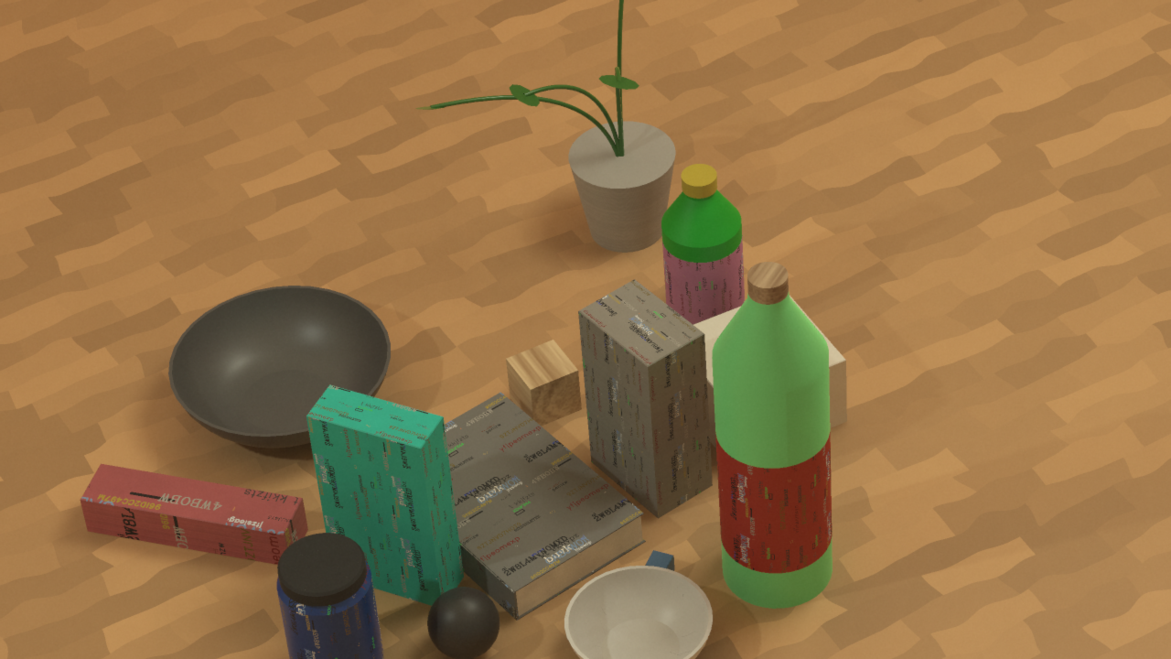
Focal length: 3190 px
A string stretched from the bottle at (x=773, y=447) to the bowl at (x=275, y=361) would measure 55 cm.
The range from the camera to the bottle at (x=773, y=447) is 241 cm.
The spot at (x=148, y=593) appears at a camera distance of 258 cm.
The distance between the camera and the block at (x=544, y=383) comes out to 267 cm.
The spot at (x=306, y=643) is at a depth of 245 cm.
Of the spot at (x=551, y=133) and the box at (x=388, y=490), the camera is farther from the spot at (x=551, y=133).
